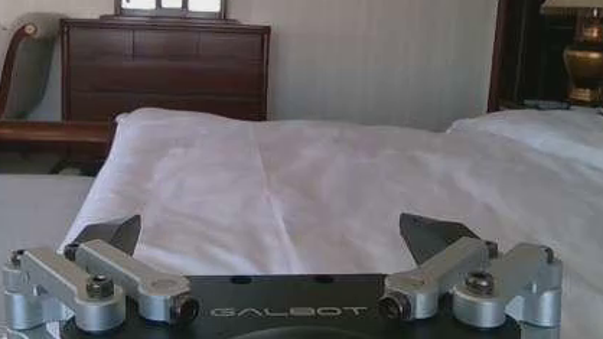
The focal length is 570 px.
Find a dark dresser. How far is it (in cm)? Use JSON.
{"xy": [124, 65], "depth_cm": 311.7}
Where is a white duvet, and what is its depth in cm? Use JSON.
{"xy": [232, 196], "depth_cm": 94.0}
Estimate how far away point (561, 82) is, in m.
3.58
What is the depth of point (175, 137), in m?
1.37
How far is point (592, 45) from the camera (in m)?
2.46
